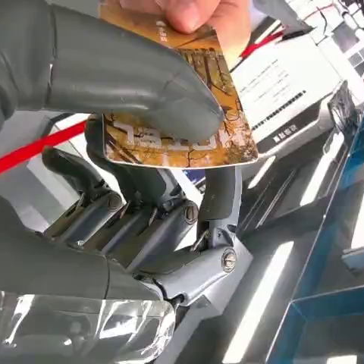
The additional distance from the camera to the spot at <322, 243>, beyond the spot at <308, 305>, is 1.6 feet.
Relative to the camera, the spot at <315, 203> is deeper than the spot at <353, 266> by 4.9 feet.
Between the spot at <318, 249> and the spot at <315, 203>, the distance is 4.4 feet.
